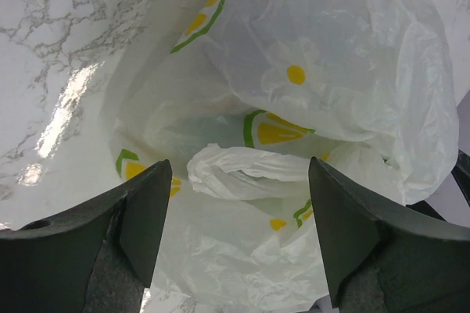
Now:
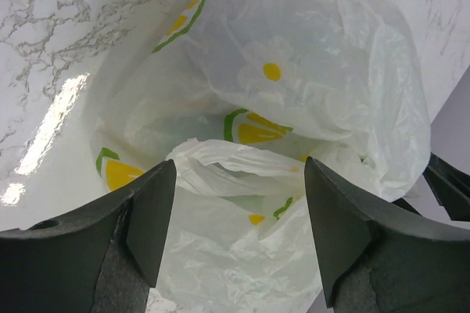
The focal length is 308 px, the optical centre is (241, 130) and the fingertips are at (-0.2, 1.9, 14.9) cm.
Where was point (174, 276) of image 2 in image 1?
[194, 278]
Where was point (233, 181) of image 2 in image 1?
[254, 185]
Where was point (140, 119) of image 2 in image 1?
[159, 120]
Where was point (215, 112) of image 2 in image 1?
[235, 112]
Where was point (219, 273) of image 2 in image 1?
[240, 277]
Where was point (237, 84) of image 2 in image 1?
[259, 88]
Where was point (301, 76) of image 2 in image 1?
[327, 79]
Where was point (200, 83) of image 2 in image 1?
[221, 86]
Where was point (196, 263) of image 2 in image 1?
[217, 267]
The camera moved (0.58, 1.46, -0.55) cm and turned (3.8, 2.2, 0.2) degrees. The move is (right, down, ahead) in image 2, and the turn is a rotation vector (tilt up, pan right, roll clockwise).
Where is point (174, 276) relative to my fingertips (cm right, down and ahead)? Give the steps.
Match in image 1: (194, 278)
Lens distortion: small
With the camera's turn undone = (194, 278) rotated by (-3.8, -2.2, -0.2) degrees = (181, 305)
Shift in y = 305 − 276 = 29 px
Pixels from centre = 305 − 130 = 175 px
Depth = (focal length × move down − pixels from centre × move ahead) ÷ shift = (308 × 1.46 − 175 × (-0.55)) ÷ 29 = (449.68 − (-96.25)) ÷ 29 = 545.93 ÷ 29 = 18.8 cm
Right of the camera = (x − centre x) × depth ÷ focal length = (174 − 241) × 18.8 ÷ 308 = -4.1 cm
Down from the camera = (y − centre y) × depth ÷ focal length = (276 − 130) × 18.8 ÷ 308 = 8.9 cm
From the fingertips = (right, down, depth) − fingertips = (-4.1, 8.9, 18.8) − (-0.2, 1.9, 14.9) = (-3.9, 7.0, 3.9) cm
Between the fingers? no
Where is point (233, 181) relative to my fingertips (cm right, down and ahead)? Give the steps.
Match in image 1: (254, 185)
Lens distortion: small
With the camera's turn undone = (254, 185) rotated by (-3.8, -2.2, -0.2) degrees = (242, 206)
Shift in y = 206 − 181 = 25 px
Pixels from centre = 206 − 130 = 76 px
Depth = (focal length × move down − pixels from centre × move ahead) ÷ shift = (308 × 1.46 − 76 × (-0.55)) ÷ 25 = (449.68 − (-41.8)) ÷ 25 = 491.48 ÷ 25 = 19.7 cm
Right of the camera = (x − centre x) × depth ÷ focal length = (233 − 241) × 19.7 ÷ 308 = -0.5 cm
Down from the camera = (y − centre y) × depth ÷ focal length = (181 − 130) × 19.7 ÷ 308 = 3.3 cm
From the fingertips = (right, down, depth) − fingertips = (-0.5, 3.3, 19.7) − (-0.2, 1.9, 14.9) = (-0.3, 1.4, 4.8) cm
Between the fingers? no
